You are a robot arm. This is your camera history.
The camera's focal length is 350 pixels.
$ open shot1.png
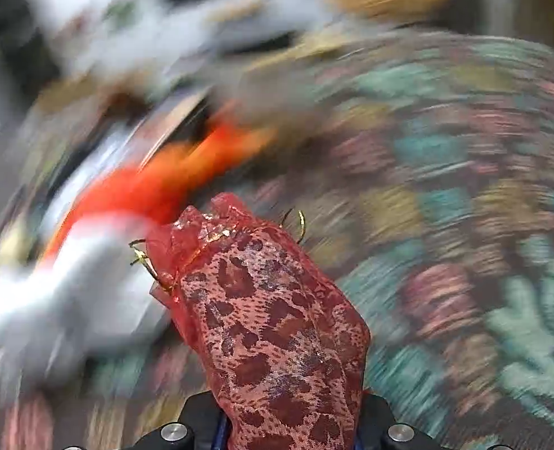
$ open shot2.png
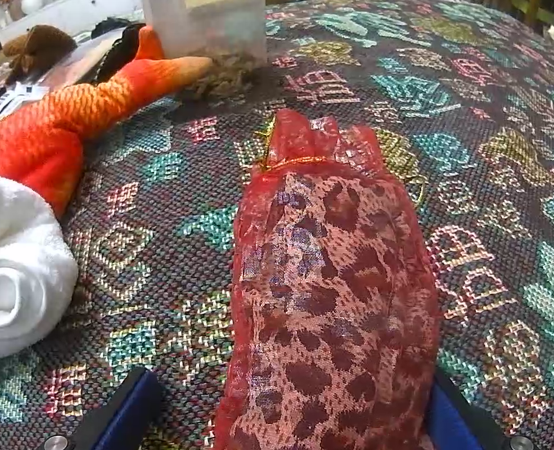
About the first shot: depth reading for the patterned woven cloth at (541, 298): 17.0 cm
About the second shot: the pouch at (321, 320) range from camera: 7.6 cm
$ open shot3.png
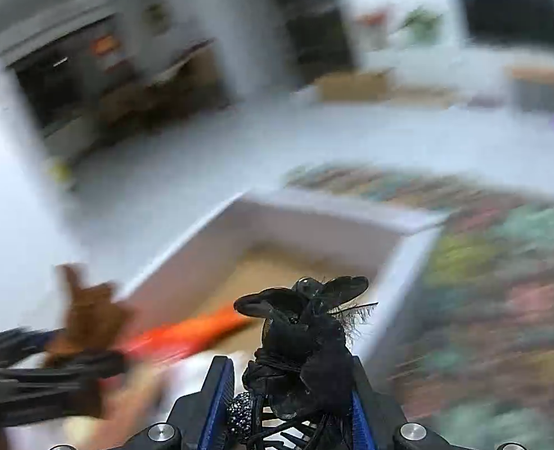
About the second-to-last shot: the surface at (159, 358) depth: 11.1 cm
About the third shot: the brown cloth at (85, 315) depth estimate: 23.2 cm
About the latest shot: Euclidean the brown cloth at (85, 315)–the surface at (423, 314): 35.1 cm
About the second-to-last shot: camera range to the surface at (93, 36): 32.8 cm
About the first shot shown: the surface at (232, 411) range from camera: 7.6 cm
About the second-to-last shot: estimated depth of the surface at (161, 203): 16.0 cm
